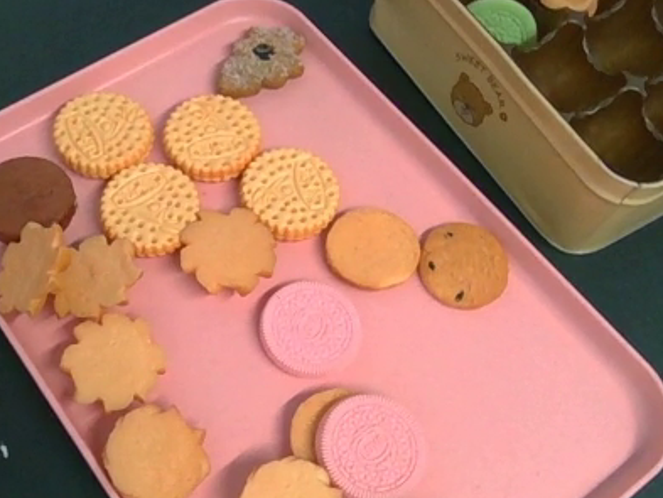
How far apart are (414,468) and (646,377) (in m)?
0.113

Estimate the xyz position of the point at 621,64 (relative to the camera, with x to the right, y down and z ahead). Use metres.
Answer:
(0.137, -0.088, 0.397)

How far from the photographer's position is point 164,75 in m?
0.380

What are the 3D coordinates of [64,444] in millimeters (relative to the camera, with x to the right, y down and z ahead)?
(-109, 80, 284)

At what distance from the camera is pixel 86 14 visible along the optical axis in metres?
0.395

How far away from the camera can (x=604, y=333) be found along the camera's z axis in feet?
1.134

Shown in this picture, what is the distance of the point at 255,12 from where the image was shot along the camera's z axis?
407 mm

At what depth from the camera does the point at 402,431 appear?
0.992ft

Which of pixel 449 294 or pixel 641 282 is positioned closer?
pixel 449 294

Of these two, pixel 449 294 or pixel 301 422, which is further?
pixel 449 294

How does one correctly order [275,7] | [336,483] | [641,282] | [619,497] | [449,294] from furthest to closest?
[275,7] > [641,282] > [449,294] > [619,497] > [336,483]

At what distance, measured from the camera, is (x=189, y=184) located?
34.0cm

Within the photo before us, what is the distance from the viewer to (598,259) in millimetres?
378

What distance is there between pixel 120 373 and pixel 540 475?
17.8cm

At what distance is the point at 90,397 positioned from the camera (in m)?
0.280

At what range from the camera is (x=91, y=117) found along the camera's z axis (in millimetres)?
348

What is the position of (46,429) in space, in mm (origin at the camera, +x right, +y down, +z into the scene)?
(-118, 75, 285)

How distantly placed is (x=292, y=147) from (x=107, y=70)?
10.2 centimetres

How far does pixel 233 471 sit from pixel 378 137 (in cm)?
18.4

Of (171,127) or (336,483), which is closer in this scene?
(336,483)

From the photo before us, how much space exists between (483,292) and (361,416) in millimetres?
86

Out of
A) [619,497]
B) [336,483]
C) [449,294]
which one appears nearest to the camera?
[336,483]

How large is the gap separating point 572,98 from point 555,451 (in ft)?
0.543
